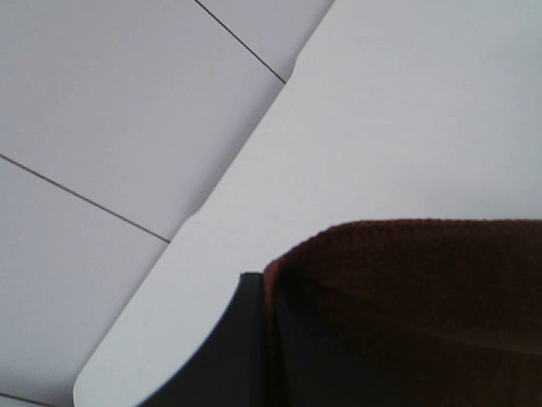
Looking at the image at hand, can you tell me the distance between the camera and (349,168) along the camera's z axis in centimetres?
65.6

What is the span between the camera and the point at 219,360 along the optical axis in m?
0.08

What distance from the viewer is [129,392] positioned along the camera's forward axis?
789mm

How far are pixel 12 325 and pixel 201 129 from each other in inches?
19.35

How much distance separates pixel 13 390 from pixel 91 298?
220 mm

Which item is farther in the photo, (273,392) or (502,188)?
(502,188)

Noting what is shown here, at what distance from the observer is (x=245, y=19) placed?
0.85m

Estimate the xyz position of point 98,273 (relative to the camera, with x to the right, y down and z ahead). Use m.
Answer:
(-0.328, 0.132, 0.872)

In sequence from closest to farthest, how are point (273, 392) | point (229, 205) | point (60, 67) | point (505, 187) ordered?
point (273, 392) < point (505, 187) < point (60, 67) < point (229, 205)

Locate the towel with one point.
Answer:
(432, 298)

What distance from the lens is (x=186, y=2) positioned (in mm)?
784

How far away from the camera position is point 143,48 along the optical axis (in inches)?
30.36

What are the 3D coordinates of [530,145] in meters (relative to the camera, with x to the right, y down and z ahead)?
(0.270, -0.061, 0.479)

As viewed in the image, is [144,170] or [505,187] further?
[144,170]

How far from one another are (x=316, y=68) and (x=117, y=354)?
657mm

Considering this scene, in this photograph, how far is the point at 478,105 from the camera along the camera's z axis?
21.56 inches

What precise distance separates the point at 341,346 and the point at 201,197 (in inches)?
33.67

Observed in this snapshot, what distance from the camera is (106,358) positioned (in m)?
0.90
